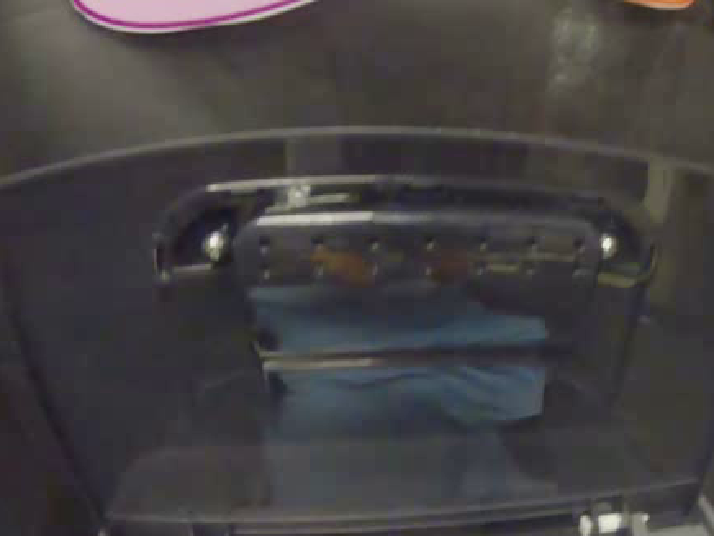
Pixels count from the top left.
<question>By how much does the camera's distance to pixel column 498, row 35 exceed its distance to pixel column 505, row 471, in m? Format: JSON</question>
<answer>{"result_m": 0.106}</answer>
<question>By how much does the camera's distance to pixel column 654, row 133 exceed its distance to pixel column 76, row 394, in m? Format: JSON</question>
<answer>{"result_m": 0.155}</answer>
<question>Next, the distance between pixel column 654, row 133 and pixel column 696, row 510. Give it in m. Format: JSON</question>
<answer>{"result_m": 0.322}</answer>
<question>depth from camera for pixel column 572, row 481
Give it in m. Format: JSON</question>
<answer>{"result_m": 0.236}</answer>
